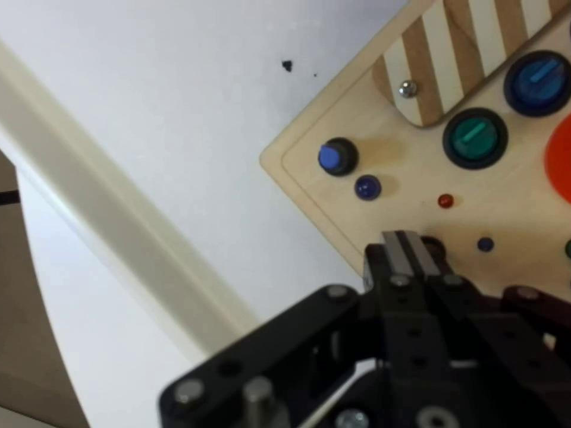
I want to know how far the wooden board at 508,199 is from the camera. Depth: 157 mm.
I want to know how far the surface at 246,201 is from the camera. Depth: 230 mm.
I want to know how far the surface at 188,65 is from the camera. Depth: 227 mm.
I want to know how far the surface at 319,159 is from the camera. Depth: 170 mm.
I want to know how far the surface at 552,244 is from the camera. Depth: 155 mm.
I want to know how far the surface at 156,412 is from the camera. Depth: 81 mm.
